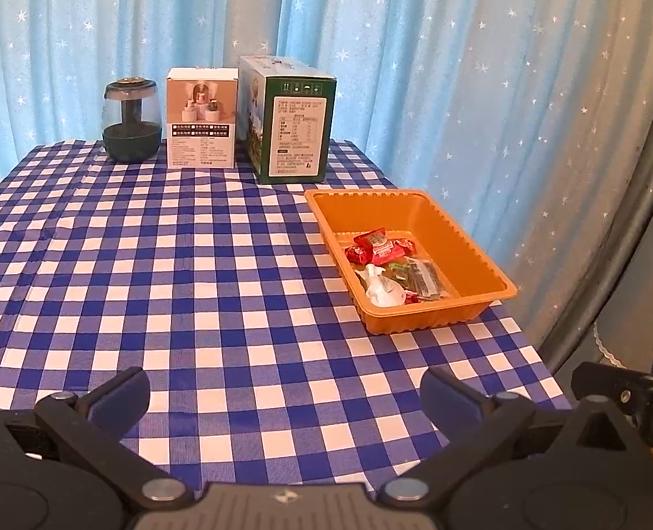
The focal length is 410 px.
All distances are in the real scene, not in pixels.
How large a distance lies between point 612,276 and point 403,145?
83.7 centimetres

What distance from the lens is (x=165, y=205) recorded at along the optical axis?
2.106ft

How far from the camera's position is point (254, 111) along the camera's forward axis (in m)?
0.727

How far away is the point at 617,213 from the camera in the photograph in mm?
1087

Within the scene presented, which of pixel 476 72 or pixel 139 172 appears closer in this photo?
pixel 139 172

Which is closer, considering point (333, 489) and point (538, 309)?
point (333, 489)

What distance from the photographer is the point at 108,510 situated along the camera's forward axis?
0.158ft

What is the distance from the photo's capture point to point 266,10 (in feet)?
2.602

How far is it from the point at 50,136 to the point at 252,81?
29.77 inches

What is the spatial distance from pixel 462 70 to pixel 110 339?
3.198 ft

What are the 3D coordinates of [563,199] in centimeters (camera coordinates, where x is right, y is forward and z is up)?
(77.0, 117.1, 21.0)

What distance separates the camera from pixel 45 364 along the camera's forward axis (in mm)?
356

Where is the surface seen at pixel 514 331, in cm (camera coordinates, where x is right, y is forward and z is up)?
(25.7, 51.8, -8.9)

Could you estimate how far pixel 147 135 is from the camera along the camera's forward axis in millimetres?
746

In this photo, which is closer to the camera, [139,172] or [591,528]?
[591,528]

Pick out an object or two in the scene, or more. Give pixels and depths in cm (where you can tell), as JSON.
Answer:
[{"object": "orange tray", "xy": [475, 248], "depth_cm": 55.5}, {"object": "green box", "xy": [294, 127], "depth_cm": 69.9}, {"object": "checked tablecloth", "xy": [164, 280], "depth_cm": 49.8}, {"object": "snacks", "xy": [388, 269]}, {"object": "white box", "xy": [201, 125], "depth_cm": 72.5}, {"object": "blue curtain", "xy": [352, 30], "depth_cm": 85.8}]

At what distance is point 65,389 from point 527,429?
1.343ft

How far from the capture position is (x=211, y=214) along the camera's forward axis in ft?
2.082
